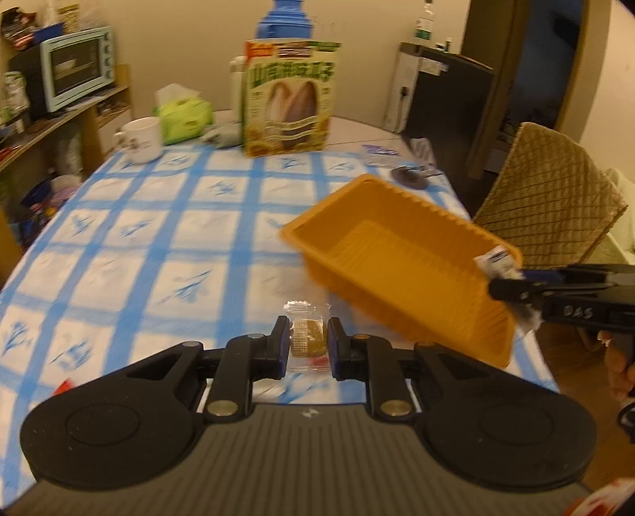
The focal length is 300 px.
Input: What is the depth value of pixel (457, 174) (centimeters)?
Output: 105 cm
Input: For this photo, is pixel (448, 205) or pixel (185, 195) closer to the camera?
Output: Pixel (185, 195)
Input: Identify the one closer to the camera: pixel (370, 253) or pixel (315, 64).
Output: Pixel (370, 253)
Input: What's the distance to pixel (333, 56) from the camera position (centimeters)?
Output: 50 cm
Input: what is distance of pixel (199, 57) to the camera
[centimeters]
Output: 104 cm
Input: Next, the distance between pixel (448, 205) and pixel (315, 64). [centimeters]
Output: 39 cm
